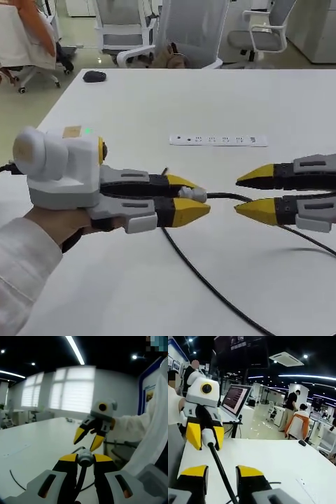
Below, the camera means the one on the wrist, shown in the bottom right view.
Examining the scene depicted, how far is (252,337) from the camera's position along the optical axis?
46.9 cm

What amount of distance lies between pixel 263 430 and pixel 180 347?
4.009 metres

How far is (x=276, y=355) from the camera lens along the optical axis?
2.846m

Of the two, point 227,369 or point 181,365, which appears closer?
point 227,369

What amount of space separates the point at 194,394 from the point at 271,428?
4.006 meters

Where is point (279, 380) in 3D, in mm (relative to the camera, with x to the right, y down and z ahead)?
(1736, -2314, 5868)

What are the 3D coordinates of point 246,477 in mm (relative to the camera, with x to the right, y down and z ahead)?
(-2, 52, 84)

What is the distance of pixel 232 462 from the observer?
48.9 cm

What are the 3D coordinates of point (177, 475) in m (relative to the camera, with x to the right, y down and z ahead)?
(-0.302, 0.247, 0.316)

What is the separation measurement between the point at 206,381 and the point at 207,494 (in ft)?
1.179

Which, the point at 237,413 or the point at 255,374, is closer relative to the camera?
the point at 237,413

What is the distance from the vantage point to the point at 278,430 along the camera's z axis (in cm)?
406.2

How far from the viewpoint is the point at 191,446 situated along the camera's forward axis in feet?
1.635

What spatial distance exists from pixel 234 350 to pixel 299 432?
2504 millimetres

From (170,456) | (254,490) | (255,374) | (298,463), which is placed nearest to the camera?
(254,490)

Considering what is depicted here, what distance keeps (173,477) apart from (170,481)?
0.028 meters

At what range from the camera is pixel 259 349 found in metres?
0.488

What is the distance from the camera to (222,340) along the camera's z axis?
0.645m

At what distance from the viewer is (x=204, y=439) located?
0.158 metres

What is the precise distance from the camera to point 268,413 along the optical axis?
16.950 ft

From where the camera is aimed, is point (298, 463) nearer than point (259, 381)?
Yes

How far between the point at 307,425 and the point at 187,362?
507.4cm

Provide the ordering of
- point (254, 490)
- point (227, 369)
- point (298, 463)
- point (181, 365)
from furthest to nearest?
1. point (181, 365)
2. point (227, 369)
3. point (298, 463)
4. point (254, 490)
